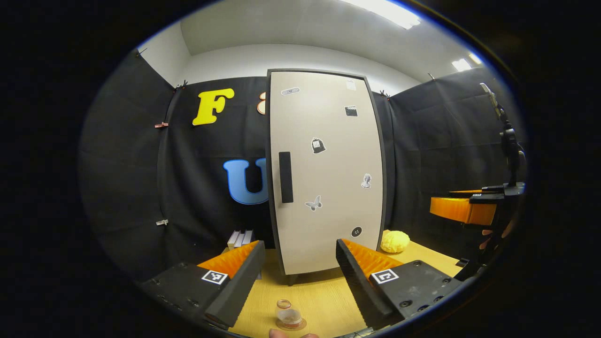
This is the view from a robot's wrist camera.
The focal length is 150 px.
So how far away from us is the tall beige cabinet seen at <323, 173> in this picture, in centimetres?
The depth is 42.8 cm.
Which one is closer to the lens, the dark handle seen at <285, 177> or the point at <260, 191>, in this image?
The dark handle seen at <285, 177> is the nearer one.
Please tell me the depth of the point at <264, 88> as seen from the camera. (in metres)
Maybe 0.917 m.
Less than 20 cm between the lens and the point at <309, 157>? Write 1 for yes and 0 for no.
0
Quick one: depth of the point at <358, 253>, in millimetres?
Roughly 109 mm from the viewpoint.
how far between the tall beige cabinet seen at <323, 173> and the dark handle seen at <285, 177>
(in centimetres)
Looks like 11.2 cm.
